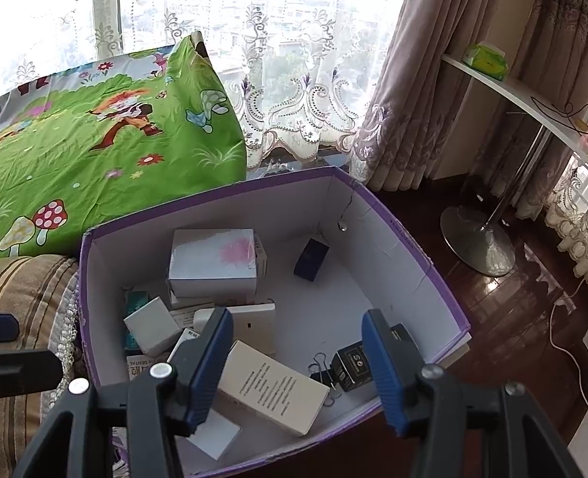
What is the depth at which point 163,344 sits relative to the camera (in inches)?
9.52

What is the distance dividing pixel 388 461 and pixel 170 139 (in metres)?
0.921

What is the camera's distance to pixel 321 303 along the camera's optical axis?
35.5 cm

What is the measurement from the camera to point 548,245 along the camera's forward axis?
117.4 cm

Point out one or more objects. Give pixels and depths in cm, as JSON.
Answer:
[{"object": "beige carton", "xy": [272, 387], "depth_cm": 23.6}, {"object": "pink blot", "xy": [238, 250], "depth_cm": 30.0}, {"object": "small black box", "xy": [352, 365], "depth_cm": 26.8}, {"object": "purple-rimmed white cardboard box", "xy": [409, 245], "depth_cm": 28.4}, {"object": "dark blue box", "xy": [311, 258], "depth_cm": 37.1}, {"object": "white shelf", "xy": [524, 99], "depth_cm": 59.1}]

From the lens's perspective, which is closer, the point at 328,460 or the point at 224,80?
the point at 328,460

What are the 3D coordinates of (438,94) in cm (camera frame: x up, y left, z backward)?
(52.1, -52.1, -88.8)

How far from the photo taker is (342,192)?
358mm

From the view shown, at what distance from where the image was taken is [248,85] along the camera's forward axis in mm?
835

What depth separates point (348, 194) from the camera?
352mm

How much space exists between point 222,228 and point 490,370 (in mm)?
1093

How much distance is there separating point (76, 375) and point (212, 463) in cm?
14.8

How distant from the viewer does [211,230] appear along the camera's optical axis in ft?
1.025

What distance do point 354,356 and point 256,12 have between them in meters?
0.846

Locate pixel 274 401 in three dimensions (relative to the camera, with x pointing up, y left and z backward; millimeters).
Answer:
(-139, 17, -227)

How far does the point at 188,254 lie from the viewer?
288mm

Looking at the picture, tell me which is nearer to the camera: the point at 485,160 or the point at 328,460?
the point at 328,460
